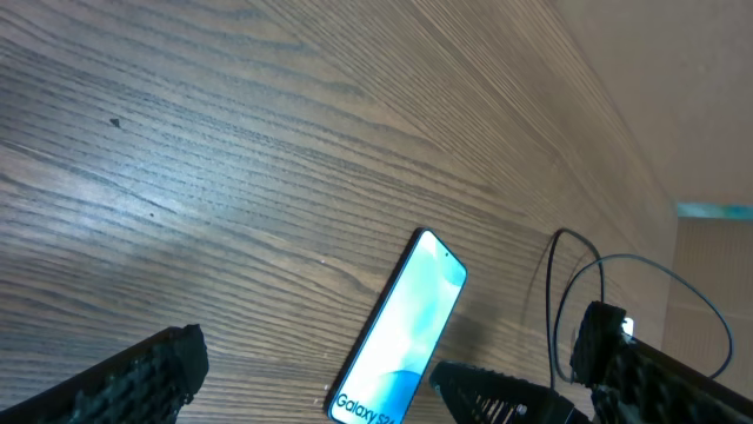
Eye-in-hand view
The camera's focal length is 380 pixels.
What's the remaining forward stroke to the phone at (400, 328), in inches? Roughly 6.2 in
how far left or right do the fingers have to go to be in line with the phone at (400, 328)
Report lengths in inches. Right by 0.7 in
